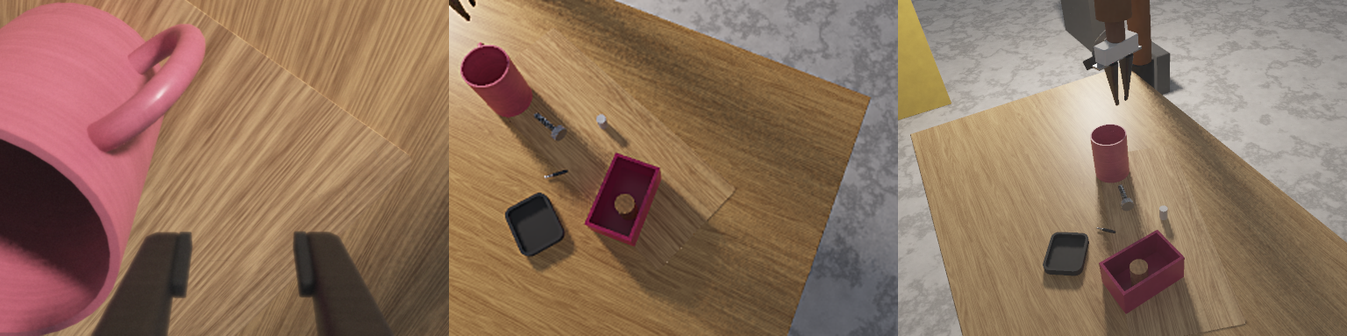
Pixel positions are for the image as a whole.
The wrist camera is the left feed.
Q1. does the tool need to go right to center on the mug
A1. No

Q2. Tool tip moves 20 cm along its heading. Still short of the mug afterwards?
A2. No

